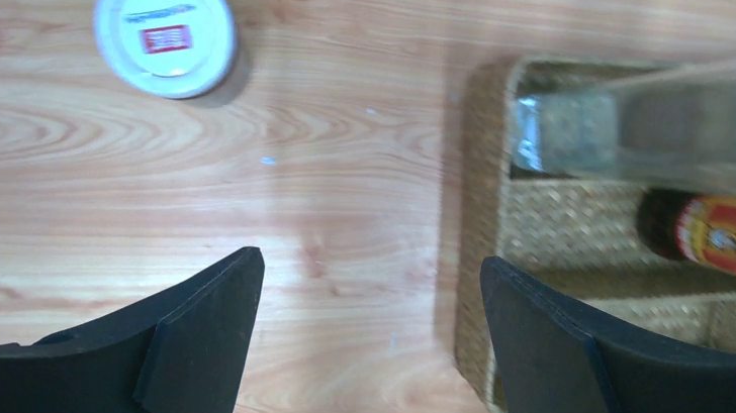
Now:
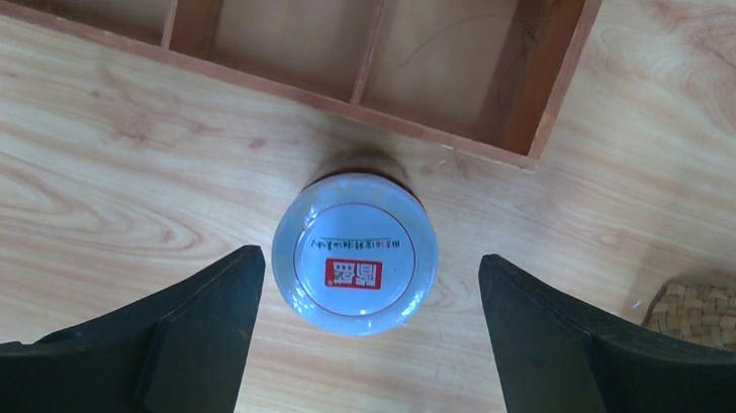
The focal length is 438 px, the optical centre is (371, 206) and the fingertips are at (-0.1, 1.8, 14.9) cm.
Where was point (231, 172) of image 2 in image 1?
[86, 60]
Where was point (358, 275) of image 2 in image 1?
[169, 39]
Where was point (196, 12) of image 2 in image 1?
out of view
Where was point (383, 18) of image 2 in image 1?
out of view
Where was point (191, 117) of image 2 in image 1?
[35, 19]
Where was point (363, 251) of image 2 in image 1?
[168, 18]
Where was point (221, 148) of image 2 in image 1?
[72, 41]
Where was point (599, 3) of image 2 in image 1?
out of view
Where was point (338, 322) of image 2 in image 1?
[167, 83]
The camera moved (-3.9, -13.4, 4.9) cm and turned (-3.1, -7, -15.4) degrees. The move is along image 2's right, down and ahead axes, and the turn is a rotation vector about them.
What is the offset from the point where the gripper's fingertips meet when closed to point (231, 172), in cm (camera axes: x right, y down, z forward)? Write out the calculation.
In image 1: (86, 60)
Lens distortion: small
Without the rotation = (86, 60) rotated by (3.1, 7, 15.4) degrees = (200, -18)
Shift in y = -18 - 172 = -190 px
Pixels from centre = -18 - 206 = -224 px
Depth = (focal length * move down - pixels from centre * move ahead) / shift = (438 * (-13.4) - (-224) * 4.9) / (-190) = (-5869.2 - (-1097.6)) / (-190) = -4771.6 / (-190) = 25.1 cm
Right of the camera = (x - centre x) * depth / focal length = (231 - 371) * 25.1 / 438 = -8.0 cm
Down from the camera = (y - centre y) * depth / focal length = (172 - 206) * 25.1 / 438 = -1.9 cm
From the fingertips = (right, down, depth) - fingertips = (-8.0, -1.9, 25.1) - (-0.1, 1.8, 14.9) = (-7.9, -3.7, 10.2) cm
Is that point where the fingertips would close? no
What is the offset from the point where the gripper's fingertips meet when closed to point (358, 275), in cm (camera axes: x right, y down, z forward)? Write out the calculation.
In image 1: (169, 39)
Lens distortion: small
Without the rotation = (169, 39) rotated by (3.1, 7, 15.4) degrees = (279, -21)
Shift in y = -21 - 275 = -296 px
Pixels from centre = -21 - 206 = -227 px
Depth = (focal length * move down - pixels from centre * move ahead) / shift = (438 * (-13.4) - (-227) * 4.9) / (-296) = (-5869.2 - (-1112.3)) / (-296) = -4756.9 / (-296) = 16.1 cm
Right of the camera = (x - centre x) * depth / focal length = (358 - 371) * 16.1 / 438 = -0.5 cm
Down from the camera = (y - centre y) * depth / focal length = (275 - 206) * 16.1 / 438 = 2.5 cm
From the fingertips = (right, down, depth) - fingertips = (-0.5, 2.5, 16.1) - (-0.1, 1.8, 14.9) = (-0.4, 0.7, 1.2) cm
Is that point where the fingertips would close? maybe
